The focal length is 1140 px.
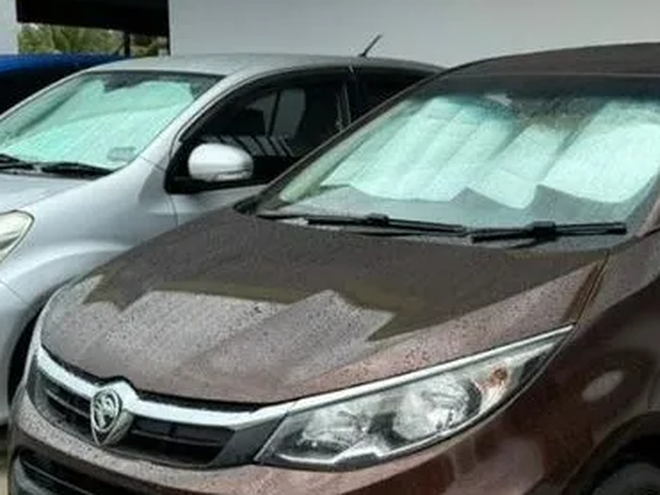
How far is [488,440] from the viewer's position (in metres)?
2.28

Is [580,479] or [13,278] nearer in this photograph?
[580,479]

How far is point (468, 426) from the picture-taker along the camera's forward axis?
229cm

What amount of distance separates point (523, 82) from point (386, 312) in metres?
1.31

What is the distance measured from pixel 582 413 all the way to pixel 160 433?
904 mm

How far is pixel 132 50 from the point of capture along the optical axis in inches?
1094

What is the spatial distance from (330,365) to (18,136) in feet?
11.3

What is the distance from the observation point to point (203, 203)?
4.87 m

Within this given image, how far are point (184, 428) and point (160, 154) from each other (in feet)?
8.10

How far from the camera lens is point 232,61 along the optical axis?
17.4 feet

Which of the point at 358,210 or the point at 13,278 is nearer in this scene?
the point at 358,210

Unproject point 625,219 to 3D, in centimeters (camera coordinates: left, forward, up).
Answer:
(-74, 281, 7)

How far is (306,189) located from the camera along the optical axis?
3.61m

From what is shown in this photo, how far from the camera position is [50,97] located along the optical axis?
224 inches

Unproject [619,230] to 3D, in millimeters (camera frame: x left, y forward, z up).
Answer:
(-718, 2777, 45)

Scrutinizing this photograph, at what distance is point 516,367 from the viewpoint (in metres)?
2.37

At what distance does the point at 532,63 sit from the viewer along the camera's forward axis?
3750mm

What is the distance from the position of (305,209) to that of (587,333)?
1.21 meters

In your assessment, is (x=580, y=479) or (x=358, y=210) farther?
(x=358, y=210)

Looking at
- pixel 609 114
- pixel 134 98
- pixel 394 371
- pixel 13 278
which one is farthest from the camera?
pixel 134 98

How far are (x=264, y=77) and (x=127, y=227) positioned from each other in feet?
3.15

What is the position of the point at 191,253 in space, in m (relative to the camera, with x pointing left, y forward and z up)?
(0.37, 3.21, -0.02)

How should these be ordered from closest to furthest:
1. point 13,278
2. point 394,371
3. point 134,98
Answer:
1. point 394,371
2. point 13,278
3. point 134,98
